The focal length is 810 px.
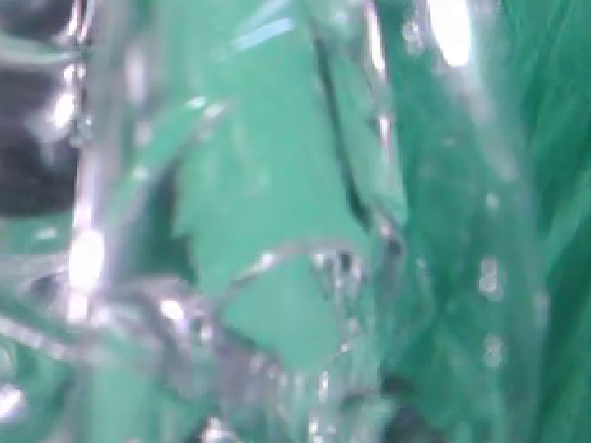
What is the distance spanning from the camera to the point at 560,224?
0.408 meters

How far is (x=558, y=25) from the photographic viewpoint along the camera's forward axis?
410 millimetres

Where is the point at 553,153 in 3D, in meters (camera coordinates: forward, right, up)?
(0.410, 0.129, 0.034)

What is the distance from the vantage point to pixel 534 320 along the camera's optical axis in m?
0.406

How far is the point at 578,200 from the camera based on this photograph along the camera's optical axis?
0.406 meters

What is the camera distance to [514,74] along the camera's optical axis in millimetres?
416

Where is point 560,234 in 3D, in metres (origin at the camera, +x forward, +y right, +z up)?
(0.407, 0.130, -0.006)

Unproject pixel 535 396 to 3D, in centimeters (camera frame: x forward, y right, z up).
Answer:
(40.7, 11.7, -8.4)

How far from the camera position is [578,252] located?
1.330 ft

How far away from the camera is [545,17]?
1.353ft

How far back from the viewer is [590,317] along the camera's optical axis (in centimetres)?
40.3

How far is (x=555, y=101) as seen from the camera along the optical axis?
16.15 inches
